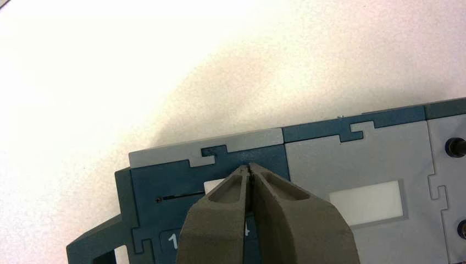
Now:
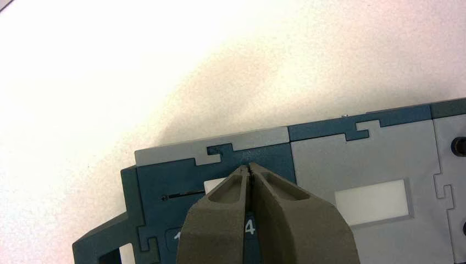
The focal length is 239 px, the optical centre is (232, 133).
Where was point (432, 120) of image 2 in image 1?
[426, 121]
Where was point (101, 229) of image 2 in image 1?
[96, 231]
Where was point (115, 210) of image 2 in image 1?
[111, 212]
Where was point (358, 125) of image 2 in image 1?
[352, 126]
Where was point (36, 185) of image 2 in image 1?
[32, 187]
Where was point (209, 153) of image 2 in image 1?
[203, 154]
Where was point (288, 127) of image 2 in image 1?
[283, 129]
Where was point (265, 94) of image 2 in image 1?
[261, 95]
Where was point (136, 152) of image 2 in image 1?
[130, 154]
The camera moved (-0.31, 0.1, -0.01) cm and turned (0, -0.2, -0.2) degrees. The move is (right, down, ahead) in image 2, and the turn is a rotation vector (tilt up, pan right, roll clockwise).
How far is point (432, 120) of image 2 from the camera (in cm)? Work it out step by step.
In image 1: (426, 121)
Lens distortion: small
With the camera's turn undone = (426, 121) rotated by (0, 0.2, 0.2) degrees = (427, 122)
Parallax in x = 427 − 432 = -5 px, too small to triangulate
Estimated depth ≈ 15.8 cm
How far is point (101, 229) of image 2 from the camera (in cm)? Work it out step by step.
In image 1: (96, 231)
Lens distortion: small
With the camera's turn undone = (96, 231) rotated by (0, 0.2, 0.2) degrees = (97, 230)
Parallax in x = 97 − 101 = -4 px, too small to triangulate
Estimated depth ≈ 14.9 cm
